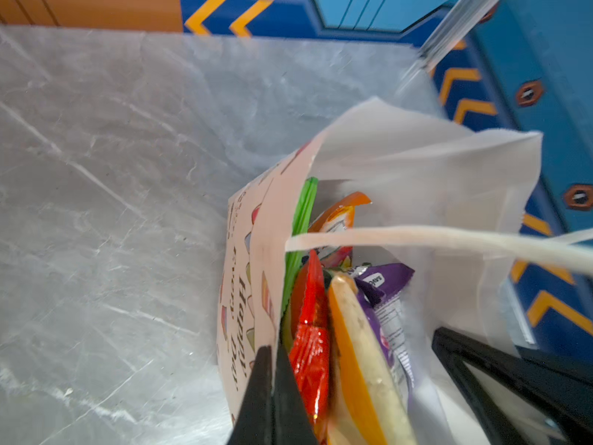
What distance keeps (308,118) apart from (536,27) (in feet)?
1.428

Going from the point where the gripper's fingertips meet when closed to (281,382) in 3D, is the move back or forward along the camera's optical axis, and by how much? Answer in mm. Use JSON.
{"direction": "back", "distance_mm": 20}

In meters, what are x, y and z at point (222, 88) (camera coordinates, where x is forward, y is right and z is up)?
(0.430, -0.133, 0.225)

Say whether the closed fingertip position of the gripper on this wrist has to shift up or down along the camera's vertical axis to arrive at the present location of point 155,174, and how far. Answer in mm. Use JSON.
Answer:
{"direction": "up", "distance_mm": 118}

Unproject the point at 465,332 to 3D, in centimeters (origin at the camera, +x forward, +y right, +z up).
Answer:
(15.7, 9.8, -6.0)

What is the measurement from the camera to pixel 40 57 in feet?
1.128

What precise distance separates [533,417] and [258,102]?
1.525 feet

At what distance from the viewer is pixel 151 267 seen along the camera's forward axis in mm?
325

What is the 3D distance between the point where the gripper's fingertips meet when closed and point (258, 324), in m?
0.029

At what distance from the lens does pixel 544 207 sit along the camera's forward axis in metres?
0.518

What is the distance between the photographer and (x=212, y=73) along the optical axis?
43.1 cm

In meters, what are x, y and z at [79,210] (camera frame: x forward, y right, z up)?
(0.312, -0.298, 0.016)

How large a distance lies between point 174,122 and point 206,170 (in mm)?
94

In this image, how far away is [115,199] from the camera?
33.0 cm

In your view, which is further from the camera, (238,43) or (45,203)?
(238,43)

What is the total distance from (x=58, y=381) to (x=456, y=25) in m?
0.922

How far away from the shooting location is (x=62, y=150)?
0.323 metres

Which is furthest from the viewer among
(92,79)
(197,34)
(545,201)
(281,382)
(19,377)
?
(545,201)

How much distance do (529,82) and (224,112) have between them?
57.4cm

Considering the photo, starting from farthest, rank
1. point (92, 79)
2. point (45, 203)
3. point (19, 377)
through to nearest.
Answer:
point (92, 79), point (45, 203), point (19, 377)

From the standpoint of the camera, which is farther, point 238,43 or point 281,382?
point 238,43

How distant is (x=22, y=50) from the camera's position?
1.108 feet

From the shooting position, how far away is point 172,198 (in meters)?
0.356

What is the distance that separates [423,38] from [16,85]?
32.12 inches

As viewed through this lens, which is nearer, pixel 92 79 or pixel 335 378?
pixel 335 378

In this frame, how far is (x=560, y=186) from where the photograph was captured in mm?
492

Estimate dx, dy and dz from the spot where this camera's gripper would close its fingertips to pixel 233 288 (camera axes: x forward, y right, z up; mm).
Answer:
(78, -35, 6)
